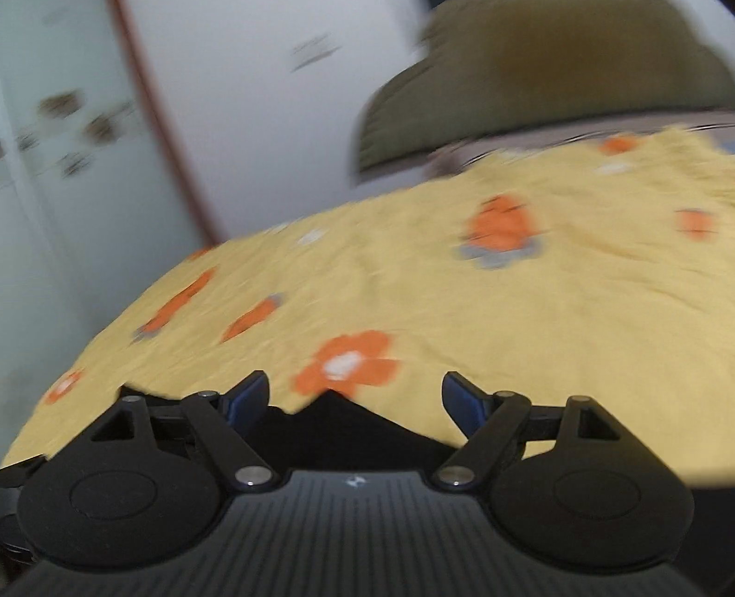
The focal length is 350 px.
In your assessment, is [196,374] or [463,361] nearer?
[463,361]

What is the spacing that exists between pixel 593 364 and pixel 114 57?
1.96 metres

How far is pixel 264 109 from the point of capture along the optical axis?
1.23 meters

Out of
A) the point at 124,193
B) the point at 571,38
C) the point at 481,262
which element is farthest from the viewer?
the point at 124,193

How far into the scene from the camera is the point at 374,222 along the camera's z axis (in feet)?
1.88

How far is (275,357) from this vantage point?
1.114ft

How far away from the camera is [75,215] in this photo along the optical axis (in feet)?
2.79

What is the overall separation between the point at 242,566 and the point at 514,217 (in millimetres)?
449

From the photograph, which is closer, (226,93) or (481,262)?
(481,262)

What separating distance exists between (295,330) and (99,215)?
1130 millimetres

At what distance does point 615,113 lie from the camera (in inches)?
37.74

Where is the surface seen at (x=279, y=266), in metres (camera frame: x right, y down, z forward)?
(-0.144, -0.053, 0.554)

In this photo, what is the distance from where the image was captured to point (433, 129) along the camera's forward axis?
1158mm

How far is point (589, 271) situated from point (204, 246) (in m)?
1.64

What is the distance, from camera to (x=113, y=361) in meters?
0.47

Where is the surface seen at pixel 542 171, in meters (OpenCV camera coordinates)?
(0.302, -0.216, 0.509)

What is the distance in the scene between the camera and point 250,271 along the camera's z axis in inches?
23.08

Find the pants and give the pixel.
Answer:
[349,429]
